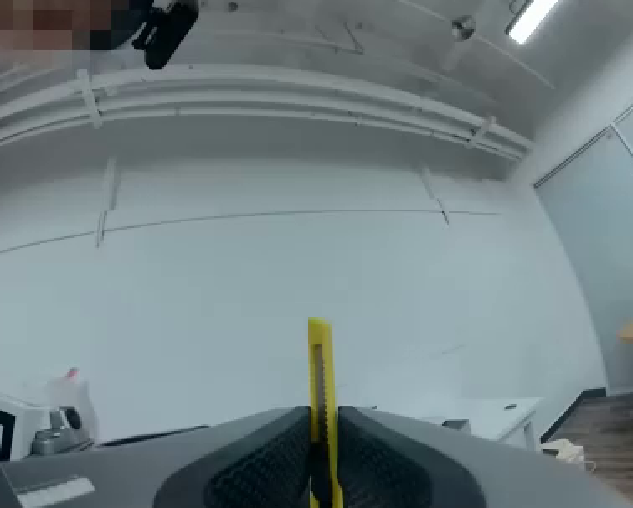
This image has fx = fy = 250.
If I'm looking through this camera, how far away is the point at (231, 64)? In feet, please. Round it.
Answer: 4
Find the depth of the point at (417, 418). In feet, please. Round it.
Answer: 4
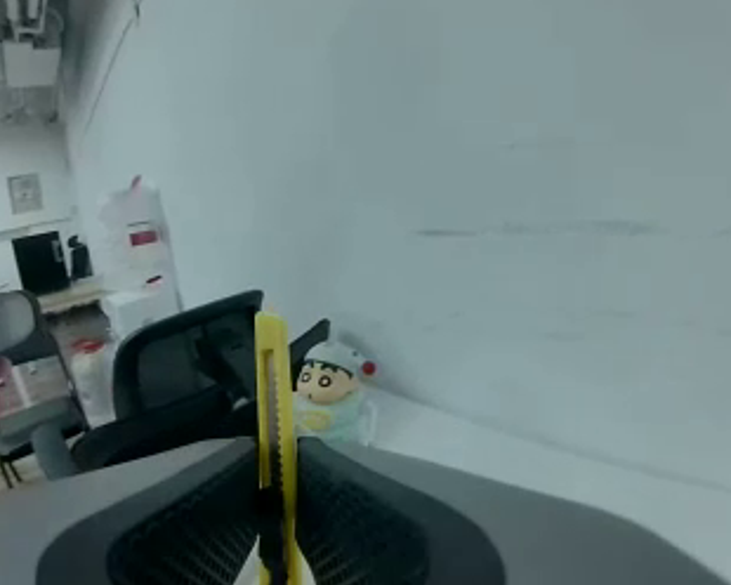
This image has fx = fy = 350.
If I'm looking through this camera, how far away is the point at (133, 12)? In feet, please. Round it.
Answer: 4
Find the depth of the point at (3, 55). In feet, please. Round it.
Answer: 6
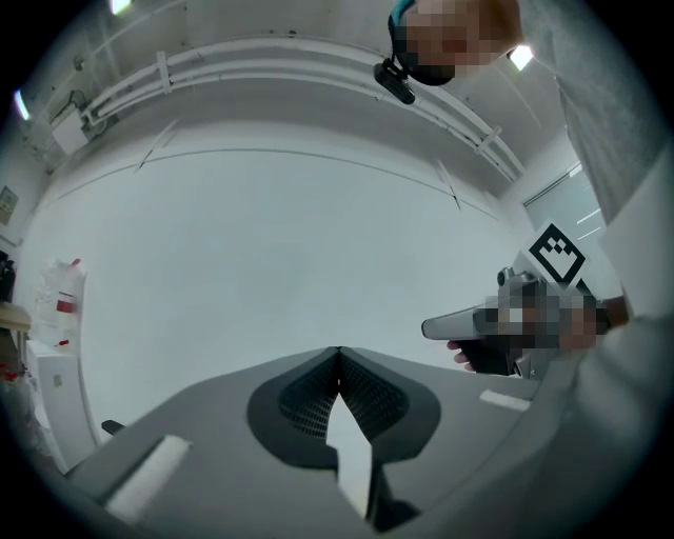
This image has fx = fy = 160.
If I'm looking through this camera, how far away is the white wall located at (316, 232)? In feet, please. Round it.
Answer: 2
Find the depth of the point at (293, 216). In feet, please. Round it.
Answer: 2
